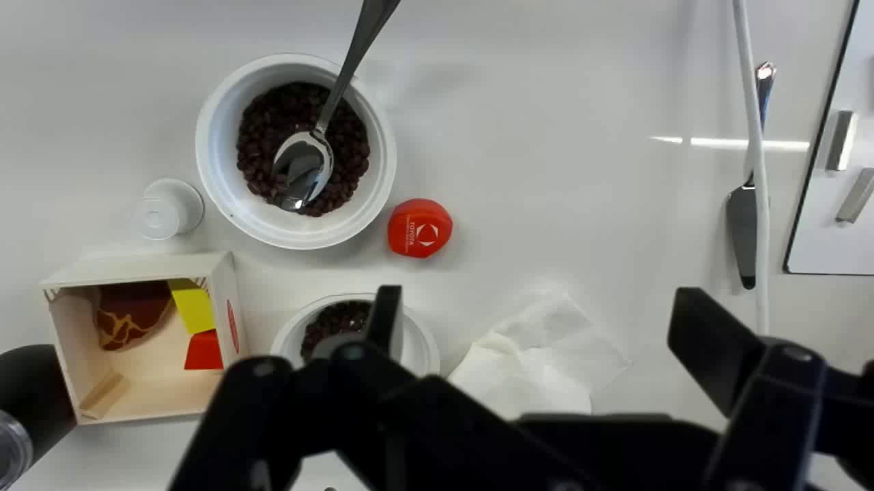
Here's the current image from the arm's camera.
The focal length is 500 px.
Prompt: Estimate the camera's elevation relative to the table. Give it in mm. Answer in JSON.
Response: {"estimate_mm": 470}

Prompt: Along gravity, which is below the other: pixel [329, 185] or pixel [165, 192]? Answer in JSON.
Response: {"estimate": "pixel [329, 185]"}

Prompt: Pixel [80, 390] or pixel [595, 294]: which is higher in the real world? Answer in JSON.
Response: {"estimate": "pixel [80, 390]"}

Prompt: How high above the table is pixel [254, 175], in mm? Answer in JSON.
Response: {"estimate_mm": 28}

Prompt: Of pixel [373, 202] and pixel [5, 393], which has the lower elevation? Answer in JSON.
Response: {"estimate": "pixel [373, 202]"}

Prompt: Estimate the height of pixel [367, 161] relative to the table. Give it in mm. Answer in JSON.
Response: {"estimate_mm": 21}

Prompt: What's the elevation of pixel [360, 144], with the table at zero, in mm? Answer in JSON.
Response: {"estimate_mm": 23}

